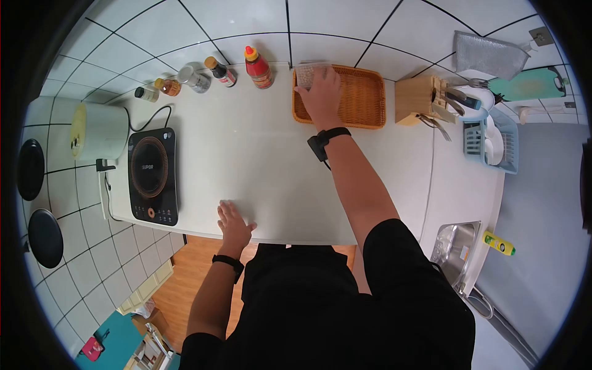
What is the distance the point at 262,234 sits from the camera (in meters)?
0.63

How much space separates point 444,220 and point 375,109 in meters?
0.57

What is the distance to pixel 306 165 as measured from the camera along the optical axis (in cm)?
57.3

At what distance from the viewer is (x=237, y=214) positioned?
586mm

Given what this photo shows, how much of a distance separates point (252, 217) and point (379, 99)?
0.60 meters

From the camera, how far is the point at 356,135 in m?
0.58

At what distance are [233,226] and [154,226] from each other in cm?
41.2

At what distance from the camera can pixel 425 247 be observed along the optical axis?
27.22 inches

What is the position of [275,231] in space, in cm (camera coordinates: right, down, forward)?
(-10.7, 14.9, 62.5)

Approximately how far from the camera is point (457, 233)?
930 mm

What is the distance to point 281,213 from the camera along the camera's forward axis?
60.8 centimetres

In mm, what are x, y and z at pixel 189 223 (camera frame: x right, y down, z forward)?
(-440, 135, 602)

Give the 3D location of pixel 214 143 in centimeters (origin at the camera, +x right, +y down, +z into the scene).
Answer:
(-31.2, -14.9, 58.0)

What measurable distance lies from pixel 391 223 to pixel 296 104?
45.1 centimetres

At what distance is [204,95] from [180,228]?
50.2cm

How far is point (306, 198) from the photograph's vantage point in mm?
589

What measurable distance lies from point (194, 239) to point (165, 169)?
1371 millimetres

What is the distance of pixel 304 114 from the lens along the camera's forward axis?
557 mm
